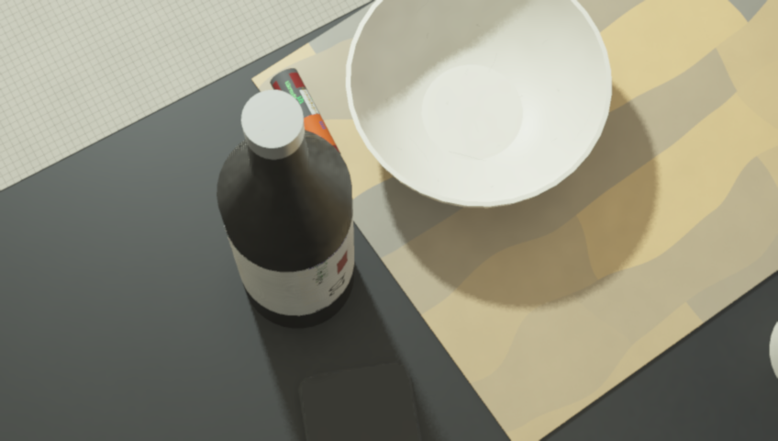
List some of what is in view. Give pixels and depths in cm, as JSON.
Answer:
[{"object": "bowl", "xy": [479, 95], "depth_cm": 104.0}]

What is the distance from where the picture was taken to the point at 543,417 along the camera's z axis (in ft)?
3.217

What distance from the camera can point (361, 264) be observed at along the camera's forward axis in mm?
1011

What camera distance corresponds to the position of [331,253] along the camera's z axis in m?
0.852

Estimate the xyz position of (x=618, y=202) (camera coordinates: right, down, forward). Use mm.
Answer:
(159, -12, 1024)

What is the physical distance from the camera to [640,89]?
41.26 inches

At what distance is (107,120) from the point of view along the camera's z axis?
1685 millimetres

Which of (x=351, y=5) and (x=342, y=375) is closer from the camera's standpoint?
(x=342, y=375)

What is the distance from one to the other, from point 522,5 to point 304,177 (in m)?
0.309

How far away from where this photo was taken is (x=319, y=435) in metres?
0.969

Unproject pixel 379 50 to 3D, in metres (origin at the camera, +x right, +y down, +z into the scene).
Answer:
(-0.007, -0.116, 1.017)

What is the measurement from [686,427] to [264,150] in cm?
40.6

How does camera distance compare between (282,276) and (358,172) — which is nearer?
(282,276)

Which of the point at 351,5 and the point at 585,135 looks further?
the point at 351,5

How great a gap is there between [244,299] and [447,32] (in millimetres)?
235

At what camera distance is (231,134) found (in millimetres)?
1036

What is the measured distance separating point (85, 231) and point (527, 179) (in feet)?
0.995

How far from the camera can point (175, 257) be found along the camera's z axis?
1.010 meters
